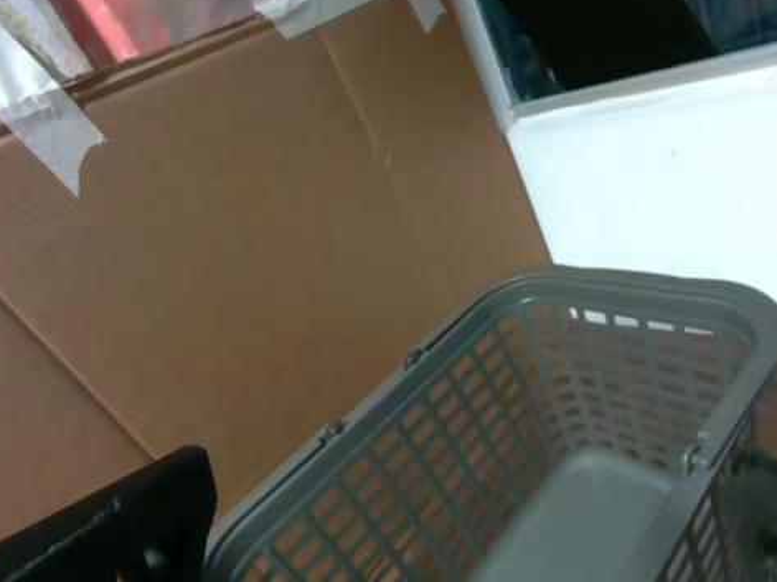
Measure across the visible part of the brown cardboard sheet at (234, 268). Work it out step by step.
True span ≈ 59.6 cm
Opposite edges: (48, 349), (507, 151)
Span in the image = √((507 − 48)² + (349 − 151)²) = 500 px
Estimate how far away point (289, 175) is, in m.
0.561
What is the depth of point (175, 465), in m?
0.084
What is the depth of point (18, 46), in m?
0.407
